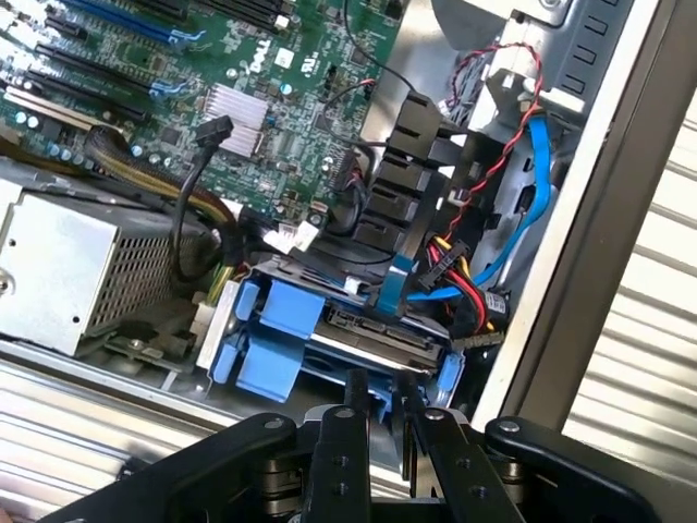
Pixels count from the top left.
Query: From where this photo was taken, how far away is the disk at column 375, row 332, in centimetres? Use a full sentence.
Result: The range from the camera to the disk at column 375, row 332 is 21.6 centimetres.
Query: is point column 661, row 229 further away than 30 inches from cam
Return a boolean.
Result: False
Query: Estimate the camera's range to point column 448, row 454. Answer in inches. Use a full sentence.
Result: The distance from the camera to point column 448, row 454 is 3.5 inches.
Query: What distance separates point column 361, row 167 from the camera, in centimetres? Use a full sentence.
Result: From the lens, point column 361, row 167 is about 34.5 centimetres away.
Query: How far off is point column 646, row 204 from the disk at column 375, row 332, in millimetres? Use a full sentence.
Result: A string stretched from the disk at column 375, row 332 to point column 646, row 204 would measure 144 millimetres.
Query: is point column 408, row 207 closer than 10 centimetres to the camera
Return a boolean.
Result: False
